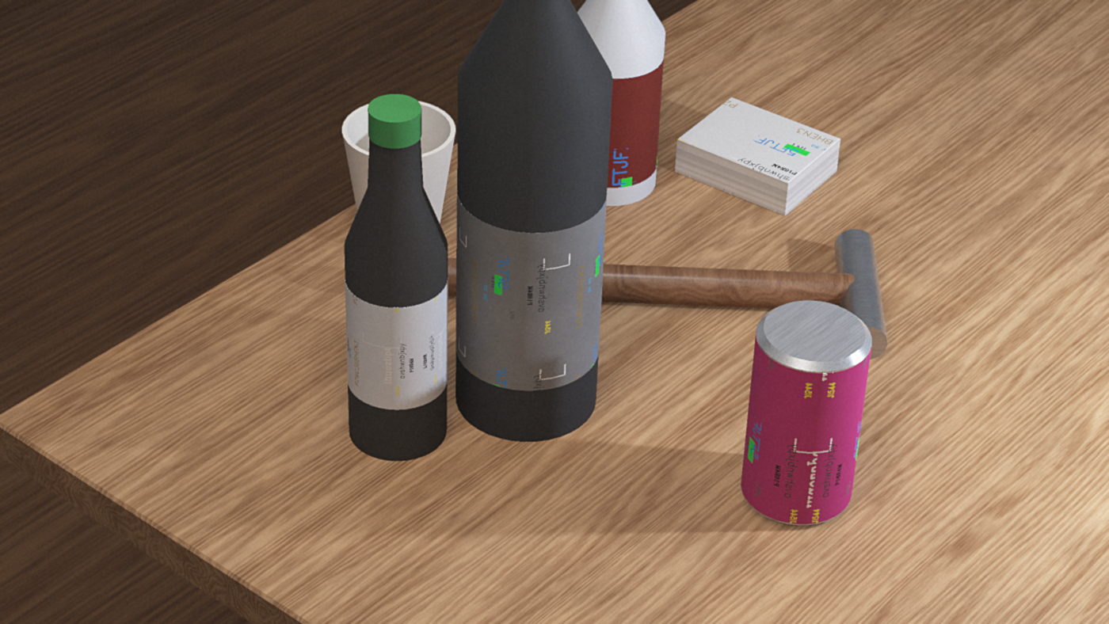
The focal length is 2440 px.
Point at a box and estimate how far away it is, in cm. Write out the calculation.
Location: (757, 156)
Opposite edges: (689, 130), (824, 181)
Size in pixels = sqrt((824 - 689)**2 + (181 - 130)**2) = 144 px
Real size ~ 10.2 cm
Distance from the camera = focal length * real size / size in pixels = 2440 * 10.2 / 144 = 172.8 cm
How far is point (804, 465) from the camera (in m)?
1.40
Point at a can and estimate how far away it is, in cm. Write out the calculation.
Location: (805, 412)
Opposite edges: (795, 525), (817, 301)
Size in pixels = sqrt((817 - 795)**2 + (525 - 301)**2) = 225 px
Real size ~ 13.4 cm
Distance from the camera = focal length * real size / size in pixels = 2440 * 13.4 / 225 = 145.3 cm
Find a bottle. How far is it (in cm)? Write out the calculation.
Location: (396, 296)
Opposite edges: (344, 277), (447, 277)
Size in pixels = 447 - 344 = 103 px
Real size ~ 5.9 cm
Distance from the camera = focal length * real size / size in pixels = 2440 * 5.9 / 103 = 139.8 cm
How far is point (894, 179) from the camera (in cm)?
174.0
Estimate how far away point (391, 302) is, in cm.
140.2
